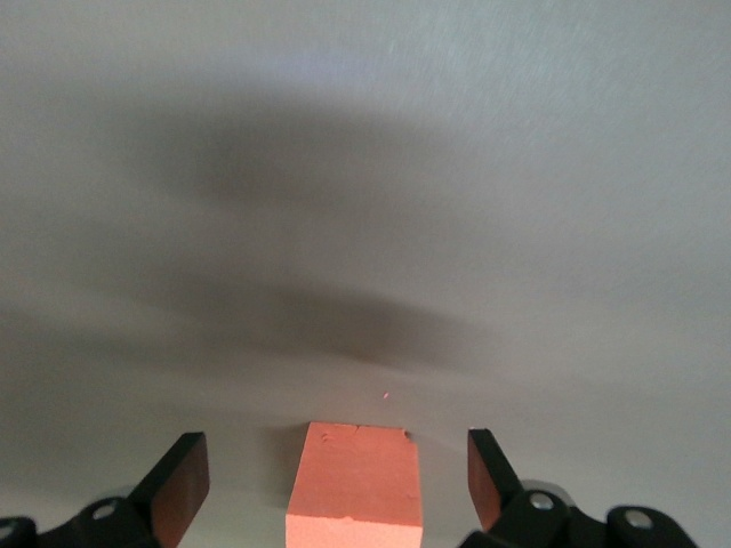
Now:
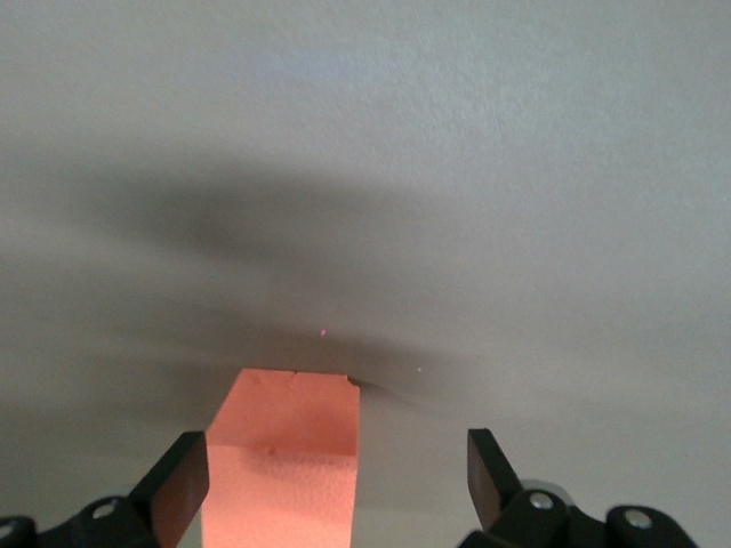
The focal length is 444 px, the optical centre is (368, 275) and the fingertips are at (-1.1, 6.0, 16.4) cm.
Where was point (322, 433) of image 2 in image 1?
[389, 499]
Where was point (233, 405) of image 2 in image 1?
[308, 468]
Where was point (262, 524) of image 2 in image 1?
out of view
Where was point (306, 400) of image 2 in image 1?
[371, 460]
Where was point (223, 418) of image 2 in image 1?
[300, 484]
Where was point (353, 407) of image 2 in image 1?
[413, 467]
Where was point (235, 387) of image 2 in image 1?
[307, 446]
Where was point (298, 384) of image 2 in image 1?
[362, 440]
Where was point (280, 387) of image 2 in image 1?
[346, 445]
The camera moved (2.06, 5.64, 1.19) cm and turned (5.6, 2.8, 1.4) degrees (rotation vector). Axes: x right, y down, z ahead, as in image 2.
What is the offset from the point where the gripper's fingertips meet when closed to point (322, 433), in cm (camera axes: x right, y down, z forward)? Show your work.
Match in image 1: (389, 499)
Lens distortion: small
Without the rotation = (389, 499) rotated by (-5.6, -2.8, -1.4) degrees = (374, 556)
Shift in y = 556 - 433 = 123 px
Pixels from centre = 556 - 275 = 281 px
Depth = (focal length · move down - pixels from centre · move ahead) / shift = (444 · 5.64 - 281 · 1.19) / 123 = (2504.16 - 334.39) / 123 = 2169.77 / 123 = 17.6 cm
Right of the camera = (x - centre x) · depth / focal length = (322 - 368) · 17.6 / 444 = -1.8 cm
Down from the camera = (y - centre y) · depth / focal length = (433 - 275) · 17.6 / 444 = 6.3 cm
Offset = (right, down, depth) - fingertips = (-1.8, 6.3, 17.6) - (-1.1, 6.0, 16.4) = (-0.7, 0.3, 1.2) cm
Is that point where the fingertips would close? maybe
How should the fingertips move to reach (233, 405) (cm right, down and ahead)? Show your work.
Match in image 1: (308, 468)
Lens distortion: small
Without the rotation = (308, 468) rotated by (-5.6, -2.8, -1.4) degrees = (288, 526)
Shift in y = 526 - 405 = 121 px
Pixels from centre = 526 - 275 = 251 px
Depth = (focal length · move down - pixels from centre · move ahead) / shift = (444 · 5.64 - 251 · 1.19) / 121 = (2504.16 - 298.69) / 121 = 2205.47 / 121 = 18.2 cm
Right of the camera = (x - centre x) · depth / focal length = (233 - 368) · 18.2 / 444 = -5.5 cm
Down from the camera = (y - centre y) · depth / focal length = (405 - 275) · 18.2 / 444 = 5.3 cm
Offset = (right, down, depth) - fingertips = (-5.5, 5.3, 18.2) - (-1.1, 6.0, 16.4) = (-4.4, -0.7, 1.8) cm
Is that point where the fingertips would close? no
